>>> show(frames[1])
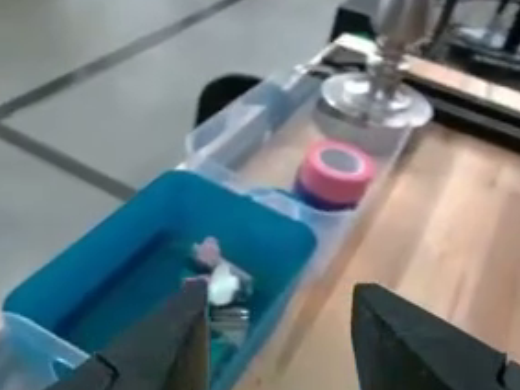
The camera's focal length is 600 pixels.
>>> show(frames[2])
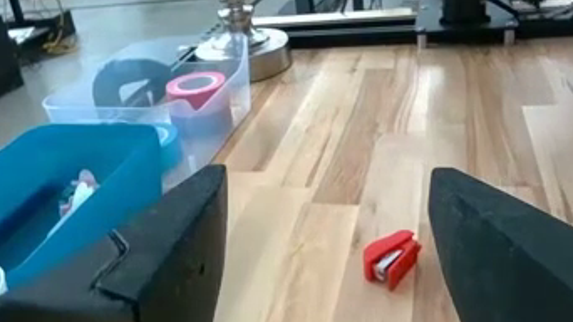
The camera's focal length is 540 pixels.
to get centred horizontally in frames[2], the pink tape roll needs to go right.
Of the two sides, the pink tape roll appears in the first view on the right.
